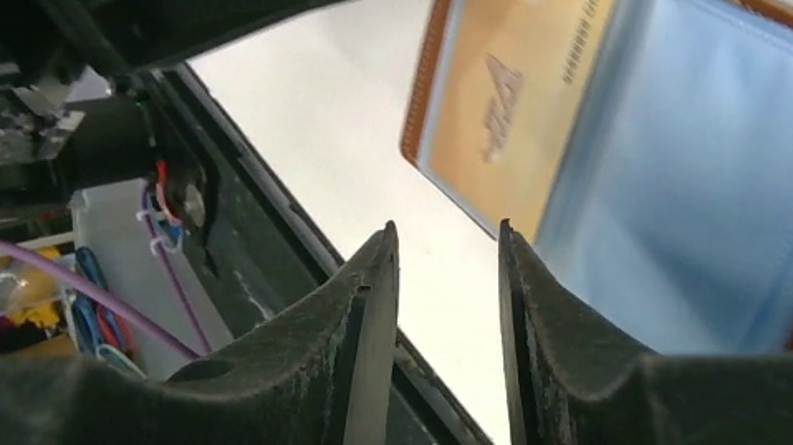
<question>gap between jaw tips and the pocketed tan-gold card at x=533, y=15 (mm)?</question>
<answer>Around 71 mm</answer>
